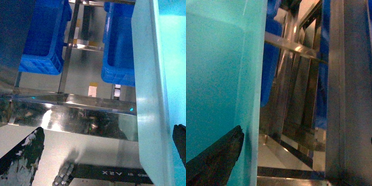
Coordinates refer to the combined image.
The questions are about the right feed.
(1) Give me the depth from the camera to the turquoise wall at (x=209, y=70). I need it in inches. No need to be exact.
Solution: 7 in
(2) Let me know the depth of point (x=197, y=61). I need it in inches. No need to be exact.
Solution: 7 in
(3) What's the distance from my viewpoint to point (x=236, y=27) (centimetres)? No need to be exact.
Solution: 21 cm
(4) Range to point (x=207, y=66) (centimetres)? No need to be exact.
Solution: 19 cm
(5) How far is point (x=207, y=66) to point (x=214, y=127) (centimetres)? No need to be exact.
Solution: 7 cm
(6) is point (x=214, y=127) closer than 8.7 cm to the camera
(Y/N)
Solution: N
